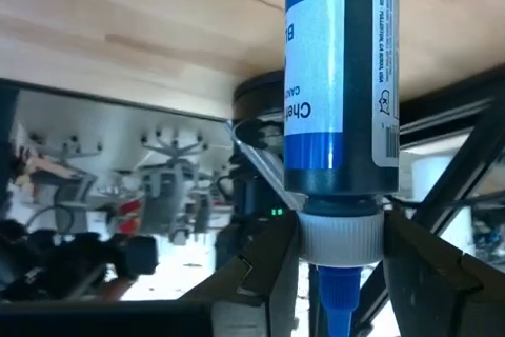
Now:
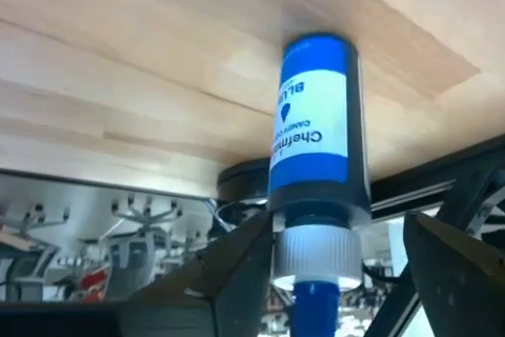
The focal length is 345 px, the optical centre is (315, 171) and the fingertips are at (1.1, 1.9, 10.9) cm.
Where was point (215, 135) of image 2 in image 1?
[227, 40]
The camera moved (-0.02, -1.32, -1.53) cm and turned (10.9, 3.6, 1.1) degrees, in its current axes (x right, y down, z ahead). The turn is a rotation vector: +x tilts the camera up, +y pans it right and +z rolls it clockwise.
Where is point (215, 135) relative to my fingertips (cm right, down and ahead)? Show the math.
Match in image 1: (227, 40)
Lens distortion: small
Corrected for the turn = (227, 40) rotated by (-10.9, -3.6, -1.1) degrees = (207, 111)
Shift in y = 111 − 135 = -24 px
Pixels from centre = 111 − 171 = -60 px
Depth = (focal length × move down − pixels from centre × move ahead) ÷ shift = (345 × (-1.32) − (-60) × (-1.53)) ÷ (-24) = (-455.4 − 91.8) ÷ (-24) = -547.2 ÷ (-24) = 22.8 cm
Right of the camera = (x − centre x) × depth ÷ focal length = (215 − 315) × 22.8 ÷ 345 = -6.6 cm
Down from the camera = (y − centre y) × depth ÷ focal length = (135 − 171) × 22.8 ÷ 345 = -2.4 cm
From the fingertips = (right, down, depth) − fingertips = (-6.6, -2.4, 22.8) − (1.1, 1.9, 10.9) = (-7.7, -4.3, 11.9) cm
Is that point where the fingertips would close? no
